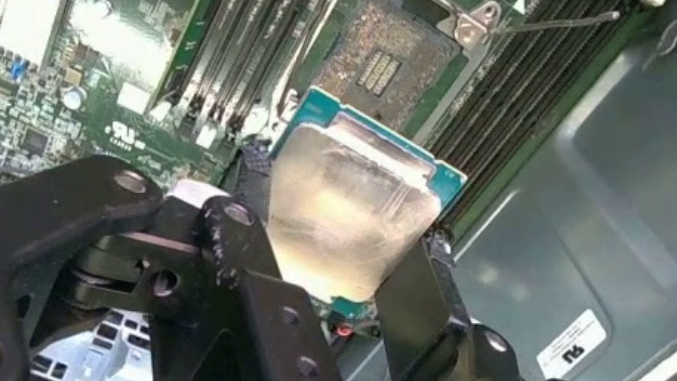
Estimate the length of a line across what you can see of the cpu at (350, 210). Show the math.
Physical size ≈ 4.1 cm
Edges: (272, 164), (409, 246)
Apparent size = √((409 − 272)² + (246 − 164)²) = 160 px
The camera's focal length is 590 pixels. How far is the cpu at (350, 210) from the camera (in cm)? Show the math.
Distance = focal length × physical size ÷ apparent size = 590 × 4.1 ÷ 160 = 15.1 cm
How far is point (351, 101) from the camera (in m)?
0.277
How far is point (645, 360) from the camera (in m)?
0.186
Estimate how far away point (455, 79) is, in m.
0.272
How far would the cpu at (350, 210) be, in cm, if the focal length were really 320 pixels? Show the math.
Distance = focal length × physical size ÷ apparent size = 320 × 4.1 ÷ 160 = 8.2 cm
